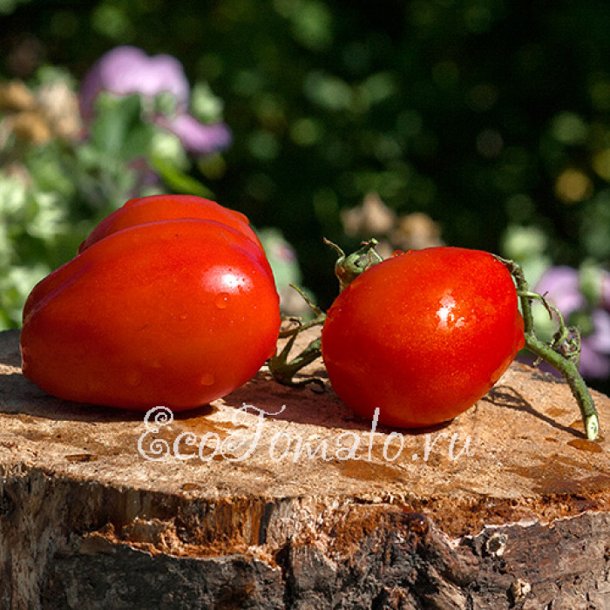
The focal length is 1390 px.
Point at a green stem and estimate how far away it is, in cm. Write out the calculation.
Pixel: (557, 350)
Opposite edges: (498, 256), (599, 432)
Apparent size = √((599 − 498)² + (432 − 256)²) = 203 px
Real size ≈ 6.9 cm
Depth = focal length × real size / apparent size = 1390 × 6.9 / 203 = 47.2 cm
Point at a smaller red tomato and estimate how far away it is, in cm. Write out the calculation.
Pixel: (423, 335)
Opposite edges: (332, 383), (513, 286)
Apparent size = √((513 − 332)² + (383 − 286)²) = 205 px
Real size ≈ 6.6 cm
Depth = focal length × real size / apparent size = 1390 × 6.6 / 205 = 44.8 cm
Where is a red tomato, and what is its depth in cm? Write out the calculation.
Pixel: (152, 319)
Opposite edges: (21, 347), (275, 291)
Apparent size = √((275 − 21)² + (347 − 291)²) = 260 px
Real size ≈ 8.5 cm
Depth = focal length × real size / apparent size = 1390 × 8.5 / 260 = 45.4 cm
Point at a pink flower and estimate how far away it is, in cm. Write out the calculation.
Pixel: (150, 84)
Opposite edges: (98, 62), (230, 140)
Apparent size = √((230 − 98)² + (140 − 62)²) = 153 px
Real size ≈ 8.8 cm
Depth = focal length × real size / apparent size = 1390 × 8.8 / 153 = 79.9 cm
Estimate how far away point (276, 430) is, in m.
0.455
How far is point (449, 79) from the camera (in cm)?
103.4
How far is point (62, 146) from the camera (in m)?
0.761
